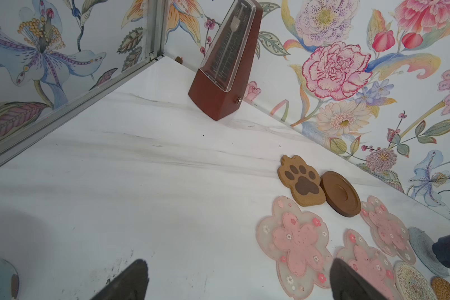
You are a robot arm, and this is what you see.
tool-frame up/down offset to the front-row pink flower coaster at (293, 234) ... Down: 6.4 in
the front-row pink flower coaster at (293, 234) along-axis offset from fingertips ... 7.1 in
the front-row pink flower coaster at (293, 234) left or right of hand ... Right
